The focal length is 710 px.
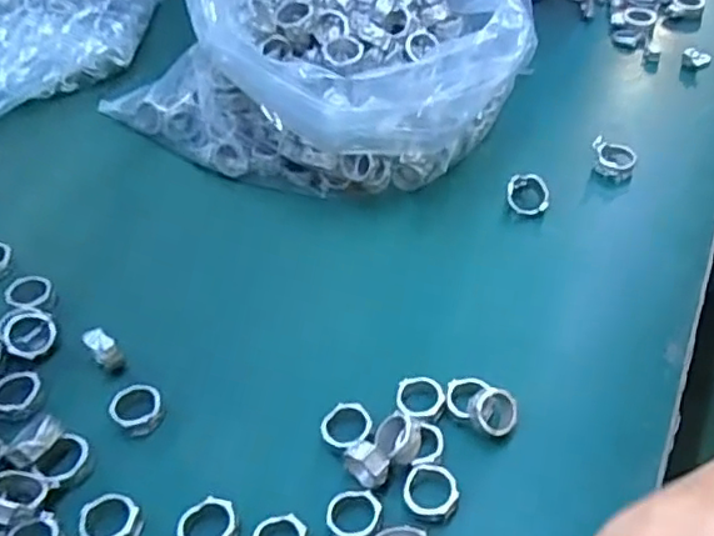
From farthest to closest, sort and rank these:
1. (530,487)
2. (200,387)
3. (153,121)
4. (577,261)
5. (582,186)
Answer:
(153,121)
(582,186)
(577,261)
(200,387)
(530,487)

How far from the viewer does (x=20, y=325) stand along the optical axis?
1.187ft

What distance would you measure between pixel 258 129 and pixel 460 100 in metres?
0.12

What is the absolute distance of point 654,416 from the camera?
30.8 cm

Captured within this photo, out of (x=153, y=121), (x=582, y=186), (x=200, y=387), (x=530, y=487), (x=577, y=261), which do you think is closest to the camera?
(x=530, y=487)

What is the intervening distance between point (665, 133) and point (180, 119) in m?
0.31

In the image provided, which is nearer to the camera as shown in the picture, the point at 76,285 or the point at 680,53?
the point at 76,285

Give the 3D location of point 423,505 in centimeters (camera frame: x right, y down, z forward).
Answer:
(2.7, 9.7, 28.3)

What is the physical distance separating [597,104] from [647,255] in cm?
15.1

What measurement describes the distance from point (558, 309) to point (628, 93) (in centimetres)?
21.5

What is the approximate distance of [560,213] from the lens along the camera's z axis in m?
0.41

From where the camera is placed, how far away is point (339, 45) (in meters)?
0.41

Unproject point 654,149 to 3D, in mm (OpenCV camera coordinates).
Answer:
(192, -77, 439)

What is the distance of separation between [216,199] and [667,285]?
0.26 m

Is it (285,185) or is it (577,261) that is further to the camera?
(285,185)

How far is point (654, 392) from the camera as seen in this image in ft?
1.04

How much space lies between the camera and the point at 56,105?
0.52 metres

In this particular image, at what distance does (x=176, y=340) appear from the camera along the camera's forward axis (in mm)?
372

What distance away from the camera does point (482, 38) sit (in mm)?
377

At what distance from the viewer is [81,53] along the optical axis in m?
0.52

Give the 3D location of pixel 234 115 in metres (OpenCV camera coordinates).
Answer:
(-0.070, -0.090, 0.442)
